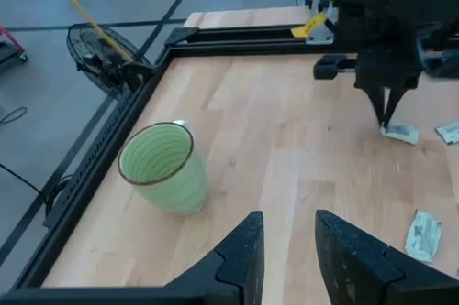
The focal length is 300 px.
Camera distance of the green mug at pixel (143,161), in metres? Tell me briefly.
The depth of the green mug at pixel (143,161) is 0.361 metres.
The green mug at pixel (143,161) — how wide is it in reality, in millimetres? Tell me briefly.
In reality, the green mug at pixel (143,161) is 77 millimetres wide.
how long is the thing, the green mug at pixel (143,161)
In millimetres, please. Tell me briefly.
A ruler laid along the green mug at pixel (143,161) would read about 114 millimetres.
